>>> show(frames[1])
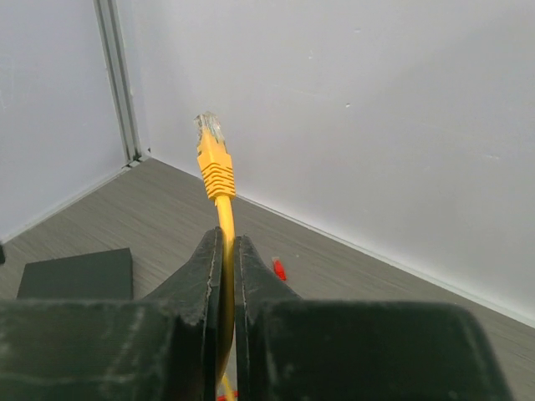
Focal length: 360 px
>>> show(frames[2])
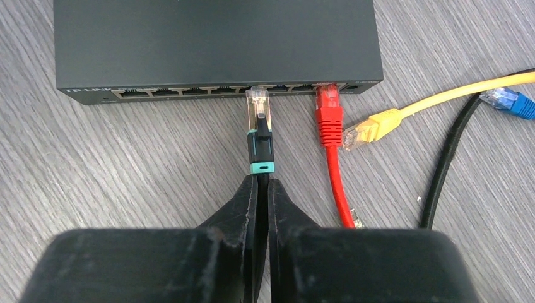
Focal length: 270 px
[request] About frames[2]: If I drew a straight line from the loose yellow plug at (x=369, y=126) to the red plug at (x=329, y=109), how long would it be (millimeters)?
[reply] 25 mm
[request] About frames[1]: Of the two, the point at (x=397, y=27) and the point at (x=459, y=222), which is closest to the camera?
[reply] the point at (x=397, y=27)
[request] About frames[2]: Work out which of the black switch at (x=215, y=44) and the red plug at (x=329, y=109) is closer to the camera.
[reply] the black switch
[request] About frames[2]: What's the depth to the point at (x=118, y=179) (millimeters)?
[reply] 140 mm
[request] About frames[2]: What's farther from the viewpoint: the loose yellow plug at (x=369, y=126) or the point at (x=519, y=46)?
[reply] the point at (x=519, y=46)
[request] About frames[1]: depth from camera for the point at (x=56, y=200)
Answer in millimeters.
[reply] 723 mm
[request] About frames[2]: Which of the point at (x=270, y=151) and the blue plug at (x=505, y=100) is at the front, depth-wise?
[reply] the point at (x=270, y=151)
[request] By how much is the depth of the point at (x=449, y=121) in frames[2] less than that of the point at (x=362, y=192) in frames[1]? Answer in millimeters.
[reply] 415 mm
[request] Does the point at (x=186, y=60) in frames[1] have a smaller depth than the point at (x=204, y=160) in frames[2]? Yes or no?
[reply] no
